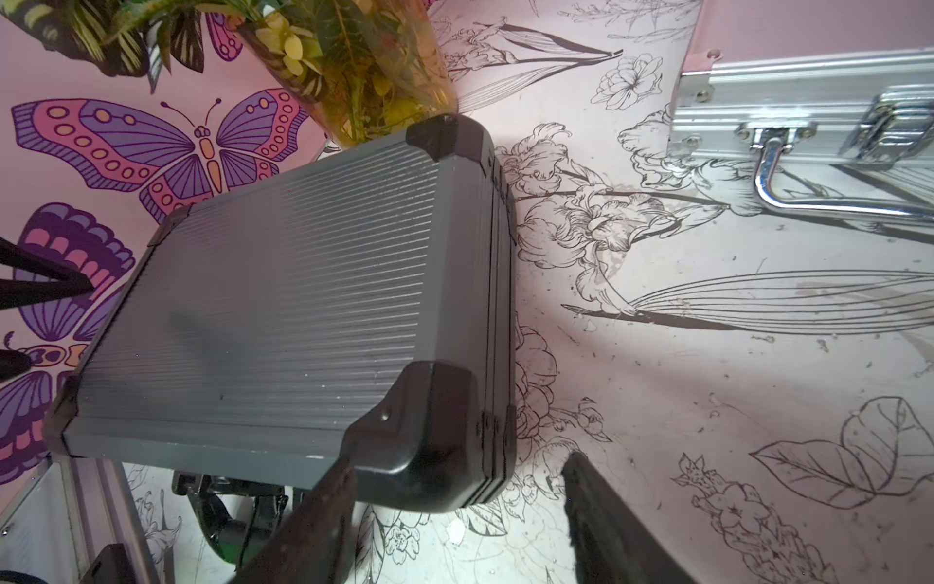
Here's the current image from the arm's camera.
finger-to-vase at x=351, y=55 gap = 31.7 centimetres
